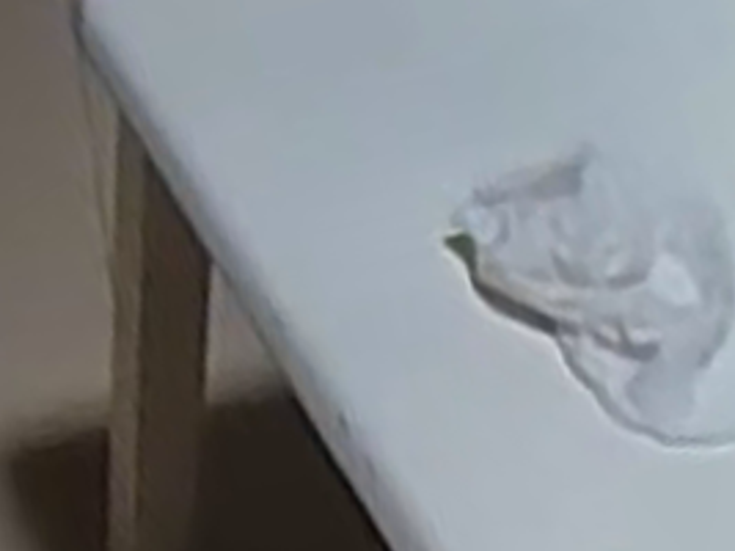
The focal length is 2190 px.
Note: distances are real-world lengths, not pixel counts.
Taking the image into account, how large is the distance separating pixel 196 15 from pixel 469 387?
10.75 inches

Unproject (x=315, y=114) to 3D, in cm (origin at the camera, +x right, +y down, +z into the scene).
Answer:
(-2.3, -7.1, 97.5)

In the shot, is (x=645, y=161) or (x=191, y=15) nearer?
(x=645, y=161)

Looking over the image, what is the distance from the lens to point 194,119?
97.2 centimetres

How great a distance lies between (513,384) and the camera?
2.768 ft

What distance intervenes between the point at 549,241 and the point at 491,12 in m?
0.176

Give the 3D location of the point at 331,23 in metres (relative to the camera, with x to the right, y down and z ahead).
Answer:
(-0.017, -0.117, 1.025)

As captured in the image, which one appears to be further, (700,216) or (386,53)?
(386,53)

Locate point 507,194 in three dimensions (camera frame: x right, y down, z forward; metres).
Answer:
(0.056, -0.033, 0.901)

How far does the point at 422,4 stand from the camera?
1.025 metres

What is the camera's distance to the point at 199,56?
1.002 m

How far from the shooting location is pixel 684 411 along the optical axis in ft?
2.738

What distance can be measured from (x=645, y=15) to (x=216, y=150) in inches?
8.39

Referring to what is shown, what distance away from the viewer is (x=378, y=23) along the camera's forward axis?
1020 mm

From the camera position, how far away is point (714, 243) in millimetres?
888

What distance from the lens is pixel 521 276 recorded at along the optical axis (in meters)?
0.870

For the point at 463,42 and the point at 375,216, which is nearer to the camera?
the point at 375,216

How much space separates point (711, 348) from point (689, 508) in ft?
0.249

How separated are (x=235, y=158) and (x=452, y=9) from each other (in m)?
0.136

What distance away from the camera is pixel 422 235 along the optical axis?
2.941ft
